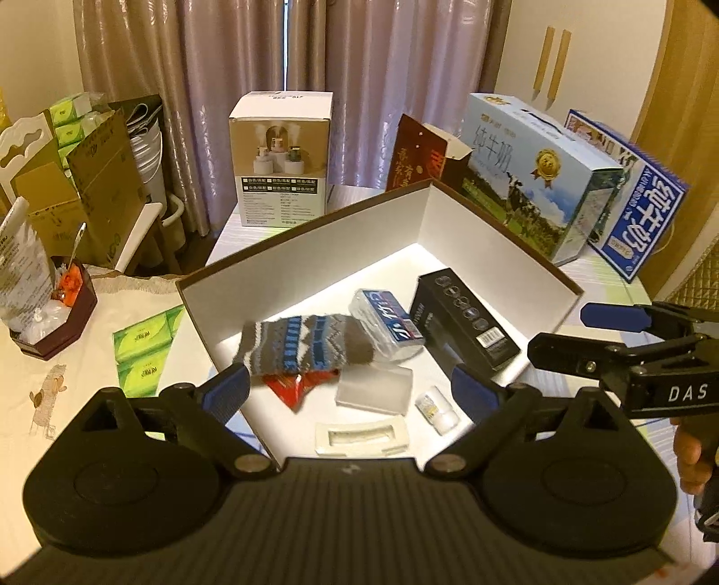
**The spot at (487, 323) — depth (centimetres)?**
roughly 30.9 centimetres

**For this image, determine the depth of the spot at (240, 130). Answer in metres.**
roughly 0.378 metres

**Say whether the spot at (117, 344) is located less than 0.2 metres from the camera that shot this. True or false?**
false

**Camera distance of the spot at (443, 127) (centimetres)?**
roughly 124.4 centimetres

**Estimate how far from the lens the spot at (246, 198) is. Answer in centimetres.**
roughly 45.8 centimetres

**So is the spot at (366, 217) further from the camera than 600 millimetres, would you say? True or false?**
false

